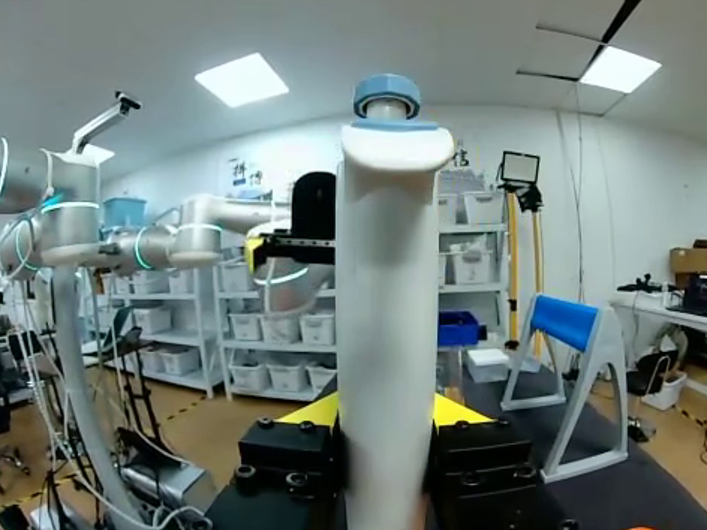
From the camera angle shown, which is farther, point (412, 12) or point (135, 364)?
point (135, 364)

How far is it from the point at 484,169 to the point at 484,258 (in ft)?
3.266

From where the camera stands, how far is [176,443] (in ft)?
5.451

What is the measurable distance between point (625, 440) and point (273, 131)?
11.310 ft

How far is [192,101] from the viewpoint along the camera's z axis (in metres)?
2.302

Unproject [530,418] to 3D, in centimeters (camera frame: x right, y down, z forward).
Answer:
(37.4, 33.0, 54.1)

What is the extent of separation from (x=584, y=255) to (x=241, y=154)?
356.1 centimetres

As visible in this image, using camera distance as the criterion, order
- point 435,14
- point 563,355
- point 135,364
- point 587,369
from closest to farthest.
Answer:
1. point 587,369
2. point 435,14
3. point 563,355
4. point 135,364

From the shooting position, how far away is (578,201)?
2349mm

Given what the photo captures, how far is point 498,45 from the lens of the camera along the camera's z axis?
5.455 feet

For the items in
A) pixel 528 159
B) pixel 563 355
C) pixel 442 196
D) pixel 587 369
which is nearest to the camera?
pixel 587 369

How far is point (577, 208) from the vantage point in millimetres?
2349

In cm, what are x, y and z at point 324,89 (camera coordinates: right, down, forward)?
(-28.2, -150.6, 241.0)

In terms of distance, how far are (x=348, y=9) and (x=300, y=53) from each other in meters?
0.551

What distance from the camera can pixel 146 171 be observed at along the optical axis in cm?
344.5

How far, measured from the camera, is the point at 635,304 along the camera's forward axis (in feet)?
5.398

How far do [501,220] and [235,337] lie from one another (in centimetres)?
234.7

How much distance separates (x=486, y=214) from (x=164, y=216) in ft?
9.827

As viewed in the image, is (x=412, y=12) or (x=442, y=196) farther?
(x=442, y=196)

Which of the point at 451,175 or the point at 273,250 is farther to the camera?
the point at 451,175

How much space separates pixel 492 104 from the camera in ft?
8.313

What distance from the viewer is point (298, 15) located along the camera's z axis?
147.4cm

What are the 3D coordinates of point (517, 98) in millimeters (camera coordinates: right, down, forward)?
(1469, -1584, 2351)
